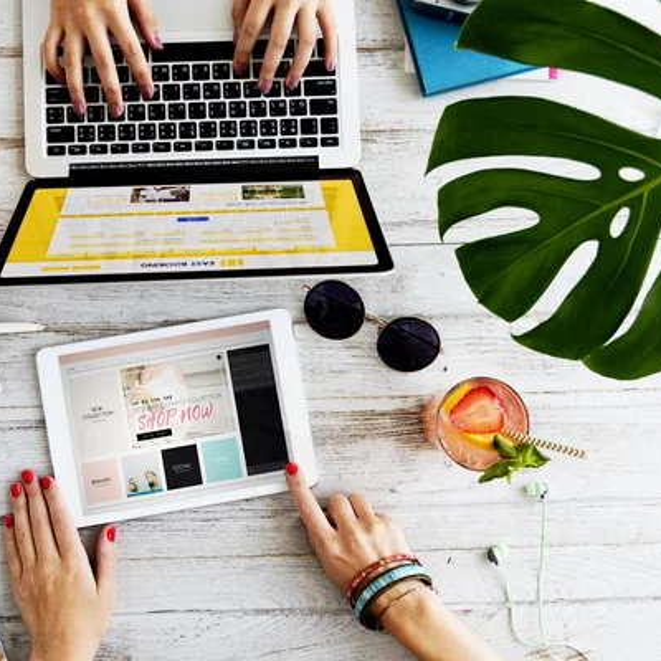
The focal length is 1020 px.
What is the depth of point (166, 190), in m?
0.886
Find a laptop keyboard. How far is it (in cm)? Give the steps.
Location: (197, 108)
Edges: (48, 114), (336, 98)
Apparent span = √((336 - 48)² + (114 - 98)²) = 288 px
Physical span ≈ 25.7 cm
Depth = focal length · physical span / apparent span = 1020 · 25.7 / 288 = 91.0 cm
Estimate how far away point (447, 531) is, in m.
0.974
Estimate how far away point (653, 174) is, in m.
0.694
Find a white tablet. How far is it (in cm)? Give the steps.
Location: (175, 417)
Edges: (50, 440), (301, 394)
Apparent span = √((301 - 50)² + (440 - 394)²) = 255 px
Physical span ≈ 24.4 cm
Depth = focal length · physical span / apparent span = 1020 · 24.4 / 255 = 97.6 cm
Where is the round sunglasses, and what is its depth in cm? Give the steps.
Location: (352, 316)
Edges: (304, 296), (437, 356)
Apparent span = √((437 - 304)² + (356 - 296)²) = 146 px
Physical span ≈ 13.7 cm
Depth = focal length · physical span / apparent span = 1020 · 13.7 / 146 = 95.7 cm
